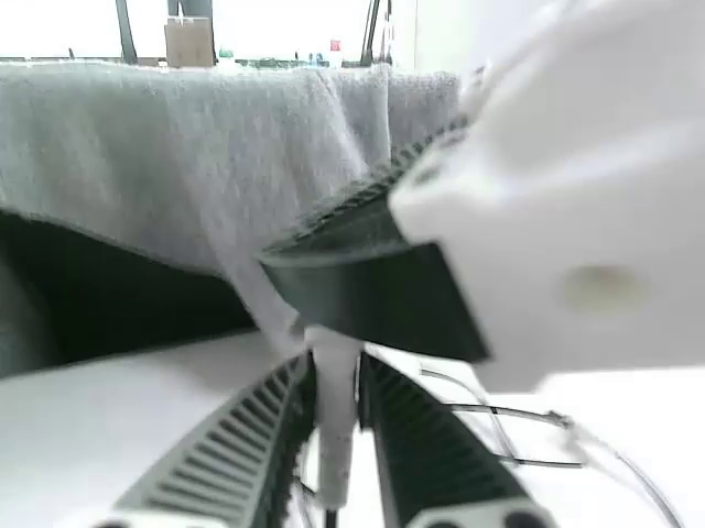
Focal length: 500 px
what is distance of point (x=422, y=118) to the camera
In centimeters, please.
It's roughly 42.8 centimeters from the lens.
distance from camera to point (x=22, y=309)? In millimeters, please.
Point (x=22, y=309) sits about 469 millimeters away.
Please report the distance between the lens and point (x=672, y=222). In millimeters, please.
Its depth is about 71 millimeters.
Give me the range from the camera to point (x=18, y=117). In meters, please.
Point (x=18, y=117) sits about 0.366 meters away.
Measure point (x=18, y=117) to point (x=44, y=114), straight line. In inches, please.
roughly 0.7 inches
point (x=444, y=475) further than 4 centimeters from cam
yes
